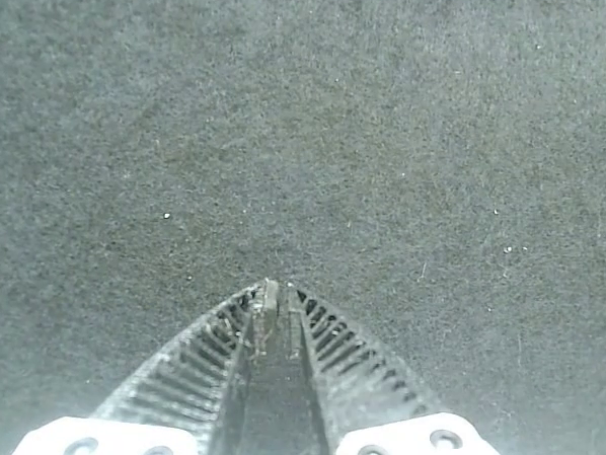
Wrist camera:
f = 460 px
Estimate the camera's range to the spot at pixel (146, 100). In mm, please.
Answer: Approximately 150 millimeters.
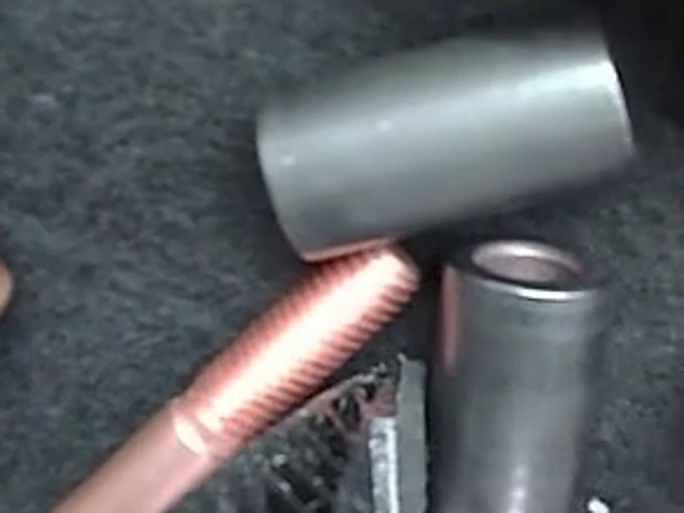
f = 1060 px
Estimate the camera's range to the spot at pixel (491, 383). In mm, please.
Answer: Approximately 118 millimeters.
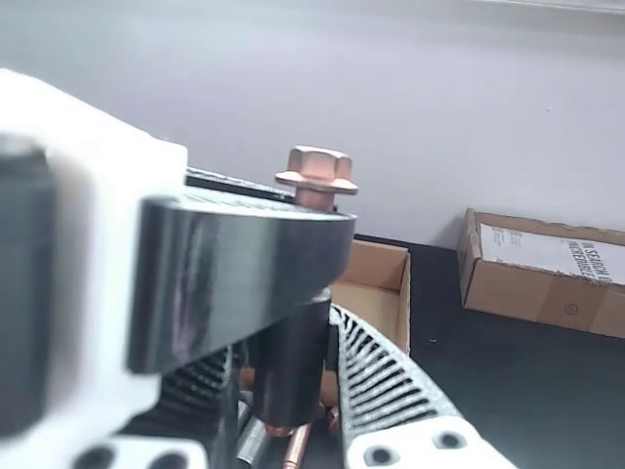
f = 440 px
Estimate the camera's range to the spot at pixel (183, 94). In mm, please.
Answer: Approximately 572 millimeters.
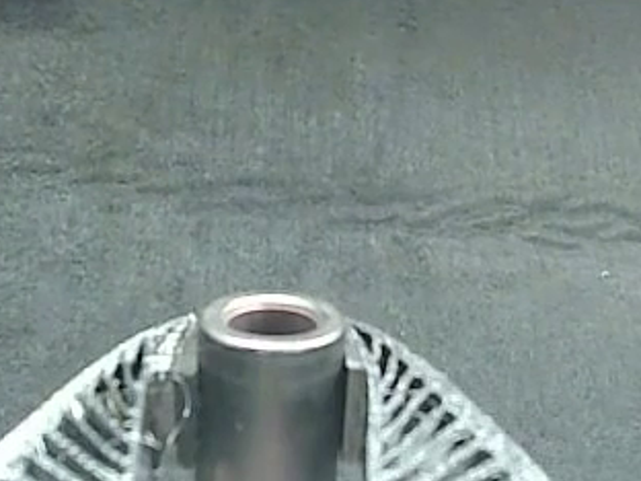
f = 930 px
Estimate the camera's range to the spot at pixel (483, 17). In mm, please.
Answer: Approximately 340 millimeters.
